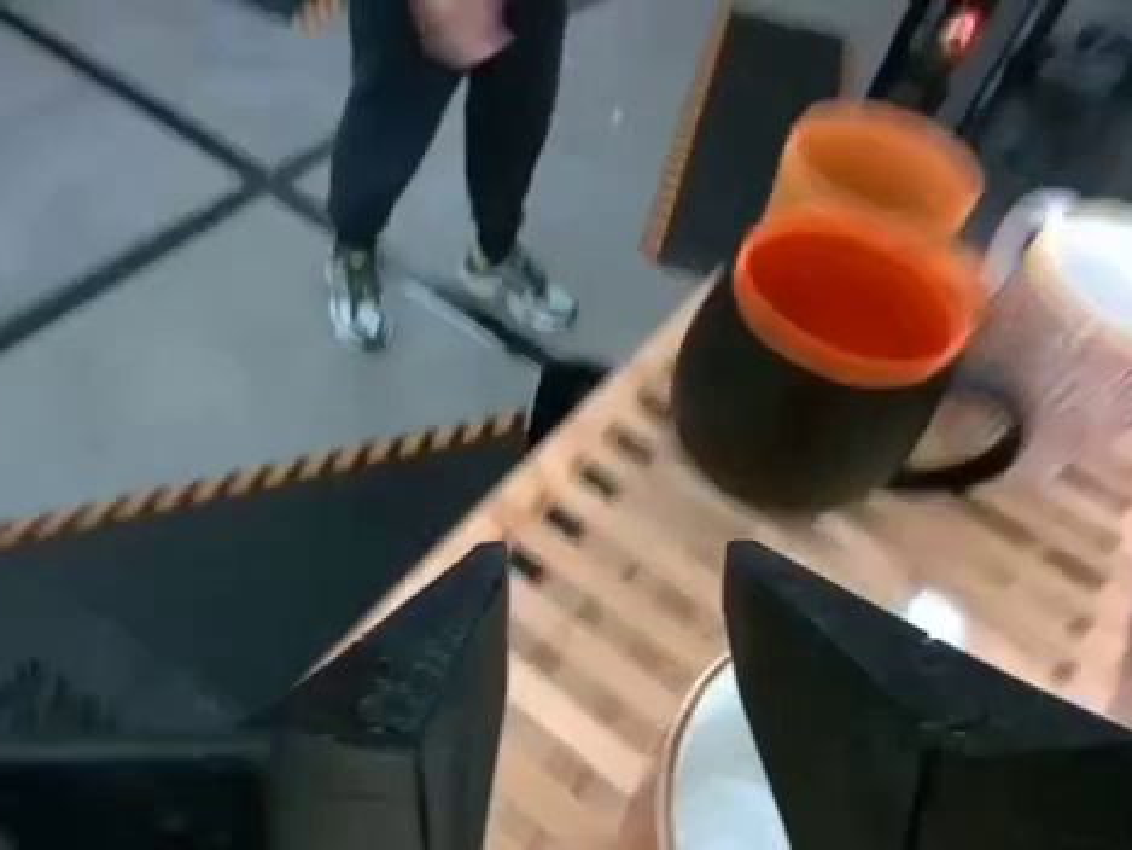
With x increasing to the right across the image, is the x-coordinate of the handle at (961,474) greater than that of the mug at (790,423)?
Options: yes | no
yes
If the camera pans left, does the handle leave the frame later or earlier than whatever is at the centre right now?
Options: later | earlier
earlier
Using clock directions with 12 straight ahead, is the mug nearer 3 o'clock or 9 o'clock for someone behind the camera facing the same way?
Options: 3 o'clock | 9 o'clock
3 o'clock
